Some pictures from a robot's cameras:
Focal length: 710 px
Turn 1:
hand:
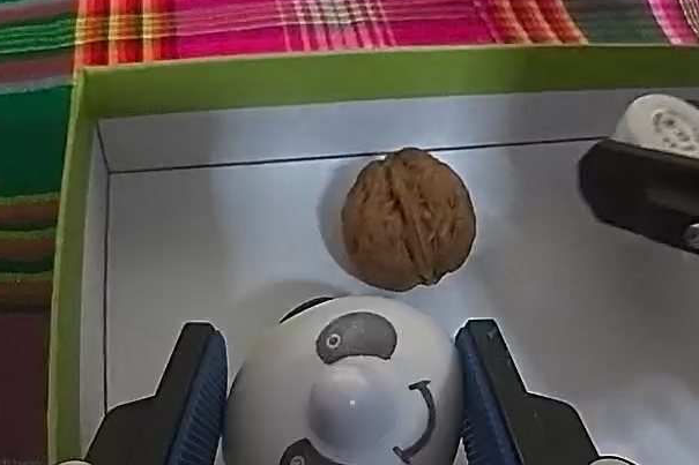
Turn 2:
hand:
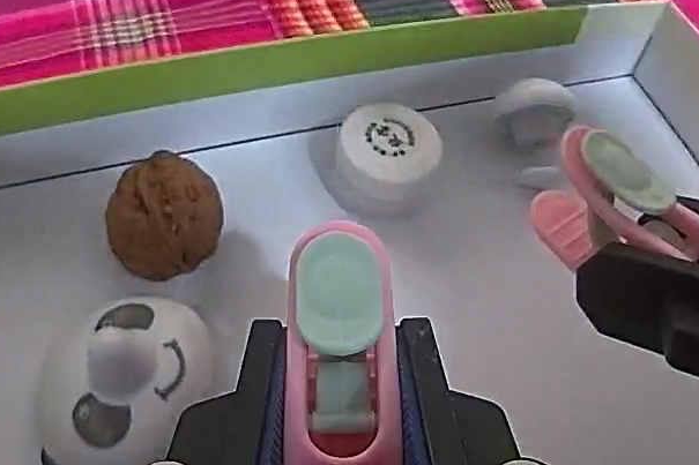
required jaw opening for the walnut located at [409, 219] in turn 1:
3 centimeters
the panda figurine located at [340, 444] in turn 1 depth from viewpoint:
10 centimeters
